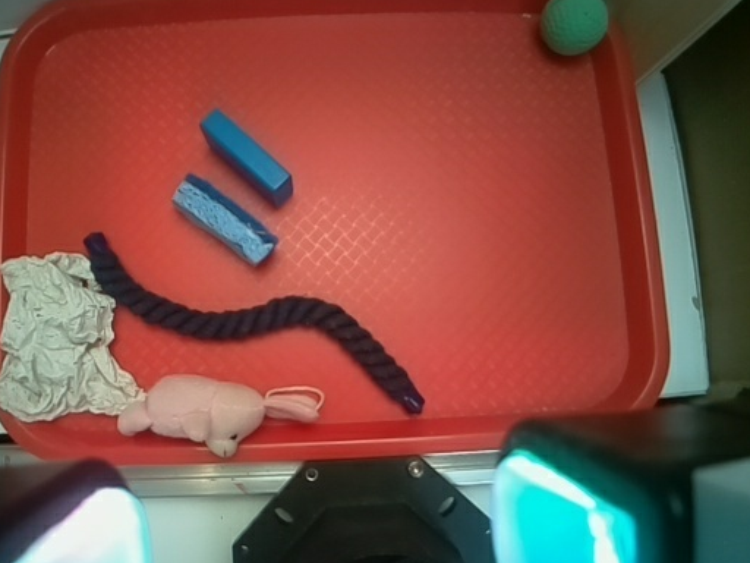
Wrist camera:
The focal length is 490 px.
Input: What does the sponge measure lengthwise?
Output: 6.8 centimetres
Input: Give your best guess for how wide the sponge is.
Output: 2.2 centimetres
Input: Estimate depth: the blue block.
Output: 28.2 centimetres
